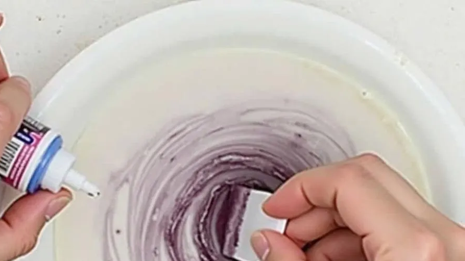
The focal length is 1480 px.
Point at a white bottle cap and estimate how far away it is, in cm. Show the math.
Pixel: (66, 176)
Opposite edges: (48, 165), (99, 194)
Span in the image = sqrt((99 - 48)^2 + (194 - 165)^2) = 59 px
Actual span: about 2.6 cm
Depth = focal length * actual span / span in the image = 1480 * 2.6 / 59 = 65.2 cm
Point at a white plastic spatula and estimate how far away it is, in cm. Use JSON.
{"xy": [247, 223], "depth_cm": 72.8}
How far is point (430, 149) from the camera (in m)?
0.722
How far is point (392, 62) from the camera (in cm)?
70.9
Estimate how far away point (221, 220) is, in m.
0.739
